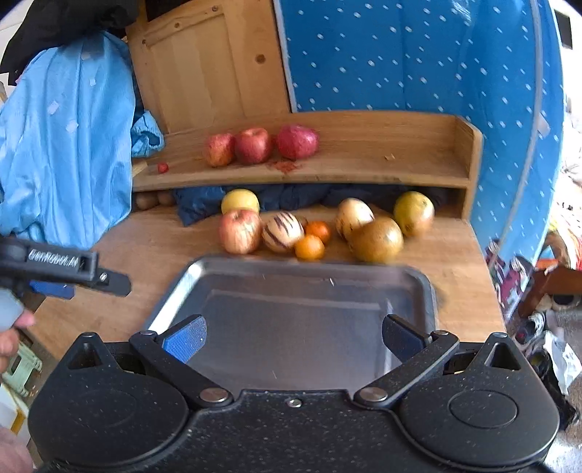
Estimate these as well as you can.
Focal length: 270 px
Prompt: Could you tell me the width of the brown round fruit in m? Tell me briefly.
Response: roughly 0.063 metres

Prompt: Please compare the empty metal tray and the yellow apple seen at [240, 200] and say which is nearer to the camera. Answer in a sentence.
Response: It's the empty metal tray.

Prompt: Tell me: the brown round fruit or the red-yellow apple seen at [240, 231], which is nearer the camera? Tell me briefly.
Response: the brown round fruit

Prompt: Looking at this photo, what's the depth of the wooden shelf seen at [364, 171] in m? Tell me briefly.
Response: 0.369 metres.

